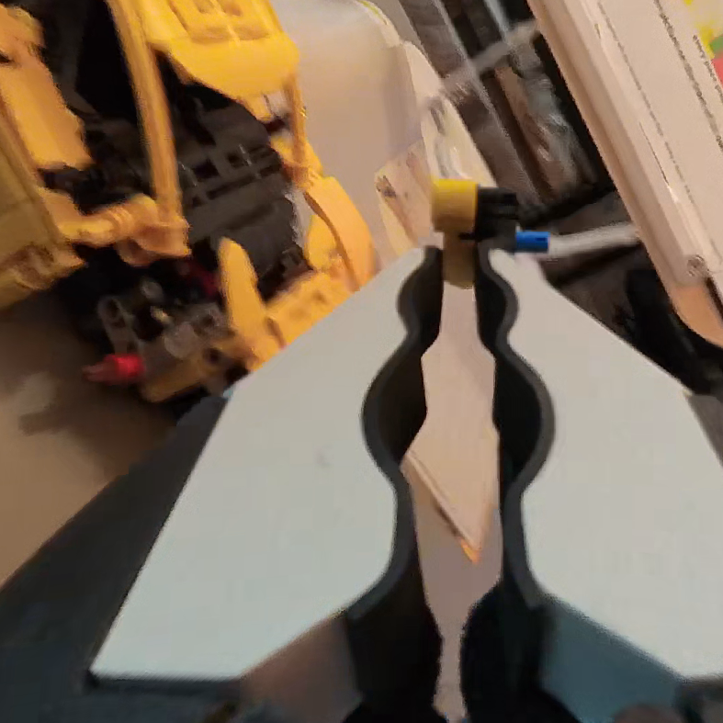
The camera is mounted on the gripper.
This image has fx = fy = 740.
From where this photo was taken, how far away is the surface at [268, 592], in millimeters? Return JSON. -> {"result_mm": 74}
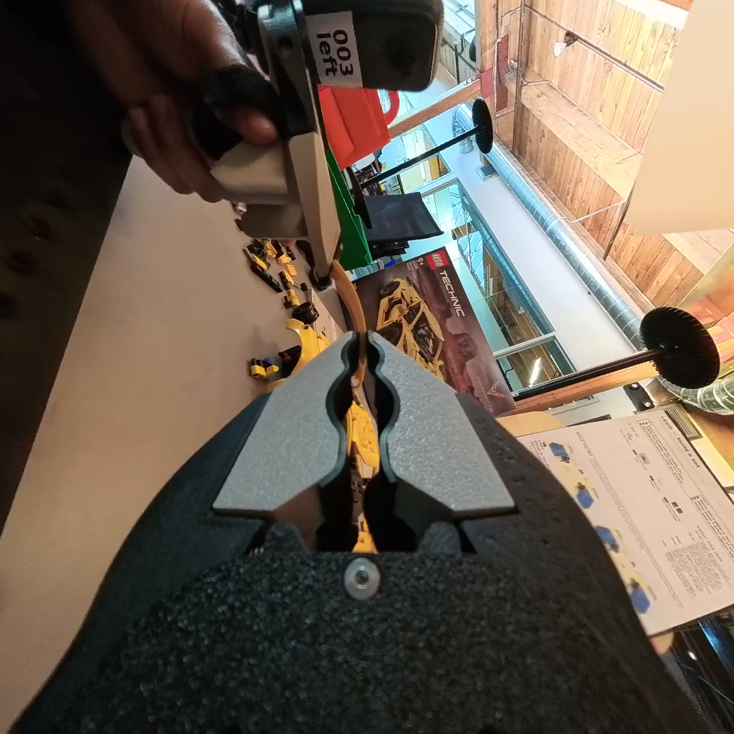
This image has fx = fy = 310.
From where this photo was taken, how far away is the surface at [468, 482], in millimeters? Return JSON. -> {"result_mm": 69}
